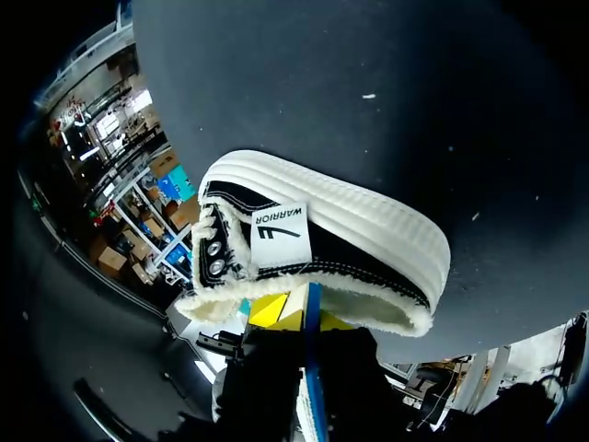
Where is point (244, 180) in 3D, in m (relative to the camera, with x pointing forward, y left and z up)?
(0.140, 0.048, 0.042)

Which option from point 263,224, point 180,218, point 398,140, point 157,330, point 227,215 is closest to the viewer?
point 398,140

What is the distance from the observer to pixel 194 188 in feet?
1.51

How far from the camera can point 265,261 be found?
0.10 meters

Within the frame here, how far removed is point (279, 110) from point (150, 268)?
3385mm

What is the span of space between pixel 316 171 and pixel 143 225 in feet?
9.93

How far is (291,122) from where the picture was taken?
107 millimetres

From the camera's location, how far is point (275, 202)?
0.390 ft

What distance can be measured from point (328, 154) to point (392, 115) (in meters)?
0.05

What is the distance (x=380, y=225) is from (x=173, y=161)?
163.3 centimetres

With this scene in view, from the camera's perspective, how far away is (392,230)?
8.9 centimetres

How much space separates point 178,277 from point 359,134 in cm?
387.5

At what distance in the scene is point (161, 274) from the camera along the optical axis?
2935 millimetres

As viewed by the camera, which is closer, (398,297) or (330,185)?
(398,297)

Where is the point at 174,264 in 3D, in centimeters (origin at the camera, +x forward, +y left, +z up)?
(276.2, 230.9, -51.0)

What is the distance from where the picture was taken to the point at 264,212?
11.2cm

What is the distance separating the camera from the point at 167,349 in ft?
8.71

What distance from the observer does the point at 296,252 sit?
98 mm

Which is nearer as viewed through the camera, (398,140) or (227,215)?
(398,140)

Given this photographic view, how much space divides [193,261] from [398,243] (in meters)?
0.13

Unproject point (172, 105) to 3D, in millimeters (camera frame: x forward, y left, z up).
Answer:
(192, 208, 201)

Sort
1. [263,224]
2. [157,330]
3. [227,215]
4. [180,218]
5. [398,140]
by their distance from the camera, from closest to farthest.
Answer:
1. [398,140]
2. [263,224]
3. [227,215]
4. [180,218]
5. [157,330]
